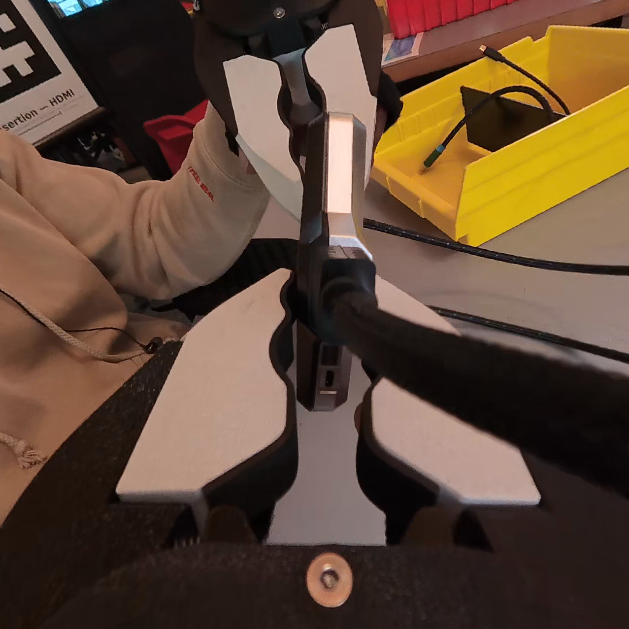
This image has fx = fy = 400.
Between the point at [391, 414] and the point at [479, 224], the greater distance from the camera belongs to the point at [479, 224].
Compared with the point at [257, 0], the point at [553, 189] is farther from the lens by 19.5 centimetres.
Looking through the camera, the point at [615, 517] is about 6.0 centimetres away.
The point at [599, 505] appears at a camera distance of 6.2 centimetres.
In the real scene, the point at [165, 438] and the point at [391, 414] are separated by 4.2 centimetres, point to point.
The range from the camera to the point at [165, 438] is 7.3 centimetres.
